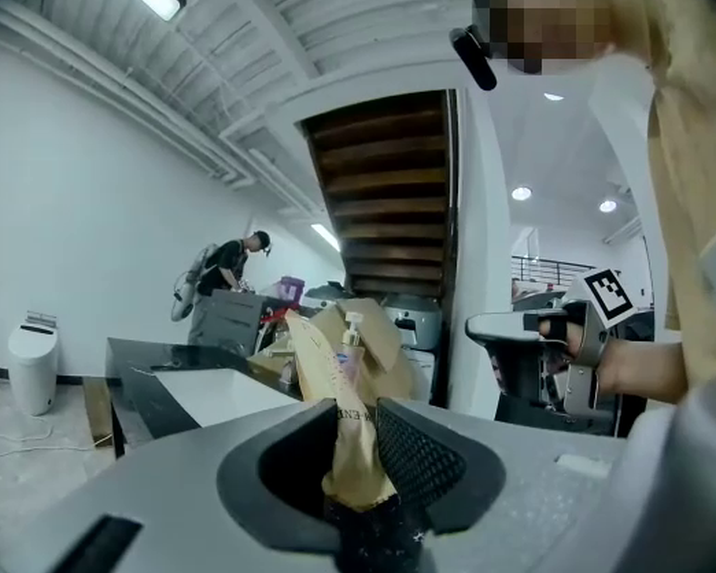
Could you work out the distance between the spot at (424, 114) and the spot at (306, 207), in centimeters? It's about 221.1cm.
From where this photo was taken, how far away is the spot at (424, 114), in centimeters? It's about 135.7cm away.
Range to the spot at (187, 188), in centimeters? I'd say 195.4cm.
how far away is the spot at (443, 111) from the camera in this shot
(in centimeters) The spot at (443, 111) sits about 128.2cm away.
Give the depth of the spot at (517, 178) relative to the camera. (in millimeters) It's roughly 4213mm from the lens.
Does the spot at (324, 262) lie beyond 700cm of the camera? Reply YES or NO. NO
